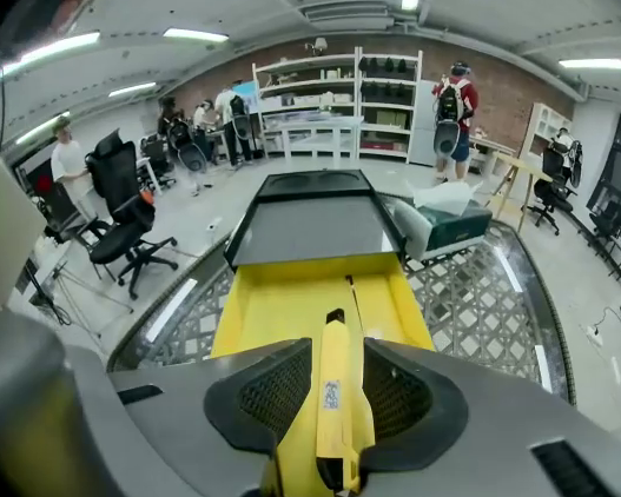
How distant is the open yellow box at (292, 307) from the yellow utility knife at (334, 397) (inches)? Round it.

It comes to 4 inches.

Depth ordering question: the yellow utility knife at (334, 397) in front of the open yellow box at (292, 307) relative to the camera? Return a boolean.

True

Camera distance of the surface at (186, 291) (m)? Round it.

Around 0.26 meters.

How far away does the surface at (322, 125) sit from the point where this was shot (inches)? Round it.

The depth is 53 inches.

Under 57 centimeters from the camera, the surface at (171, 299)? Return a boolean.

True

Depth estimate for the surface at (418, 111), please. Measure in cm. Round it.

It's roughly 224 centimeters from the lens.

